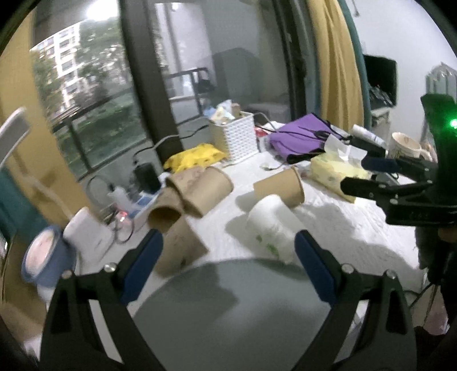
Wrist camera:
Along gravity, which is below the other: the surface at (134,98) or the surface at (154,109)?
The surface at (154,109) is lower.
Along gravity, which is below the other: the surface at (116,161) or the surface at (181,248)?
It's the surface at (181,248).
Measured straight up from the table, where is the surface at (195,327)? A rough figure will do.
It's 0 cm up.
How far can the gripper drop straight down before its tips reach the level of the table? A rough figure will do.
The drop is 13 cm.
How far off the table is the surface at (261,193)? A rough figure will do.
It's 5 cm up.
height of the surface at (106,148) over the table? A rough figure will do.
Its height is 15 cm.
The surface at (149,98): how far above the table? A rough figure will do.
It's 23 cm up.
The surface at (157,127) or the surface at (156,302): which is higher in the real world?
The surface at (157,127) is higher.
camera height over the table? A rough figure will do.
The camera is at 23 cm.
